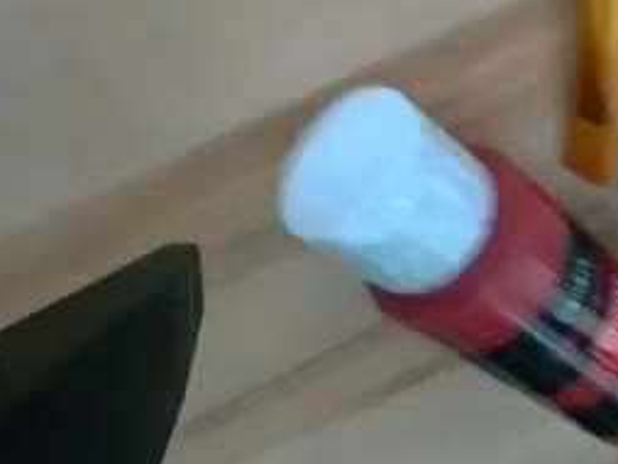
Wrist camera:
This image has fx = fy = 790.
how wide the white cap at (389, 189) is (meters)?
To grasp the white cap at (389, 189), the gripper must open about 0.034 meters.
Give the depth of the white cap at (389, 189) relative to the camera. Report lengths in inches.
The estimated depth of the white cap at (389, 189) from the camera is 4.6 inches.
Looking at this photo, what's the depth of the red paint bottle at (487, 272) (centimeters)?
From where the picture was taken, the red paint bottle at (487, 272) is about 12.6 centimeters away.
